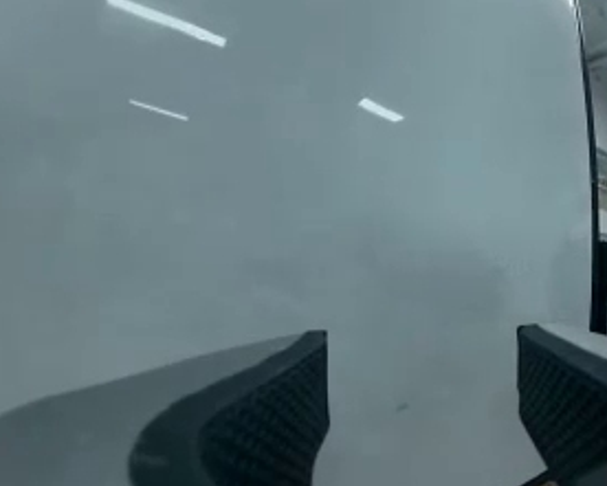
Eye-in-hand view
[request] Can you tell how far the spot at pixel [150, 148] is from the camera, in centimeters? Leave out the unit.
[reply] 23.8
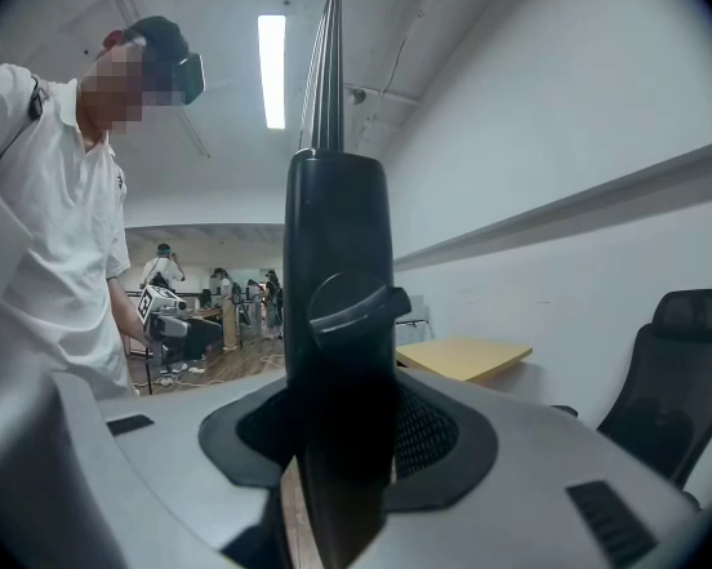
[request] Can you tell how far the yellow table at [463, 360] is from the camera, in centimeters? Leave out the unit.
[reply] 91.0
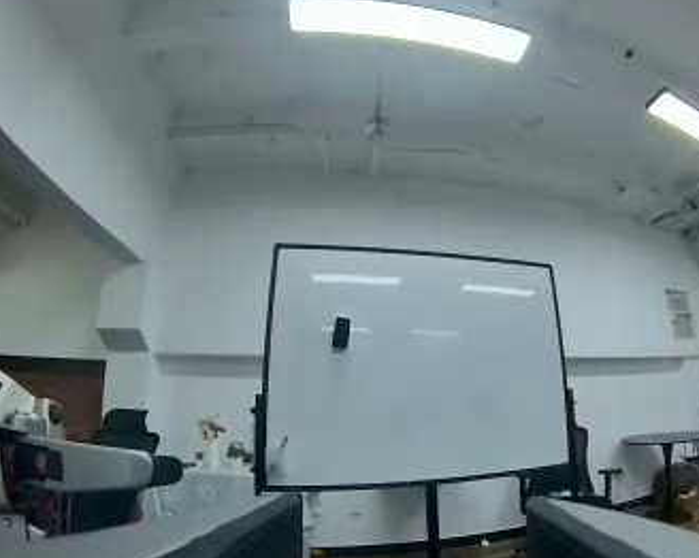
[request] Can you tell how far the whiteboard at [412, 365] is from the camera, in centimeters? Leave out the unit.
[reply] 118.1
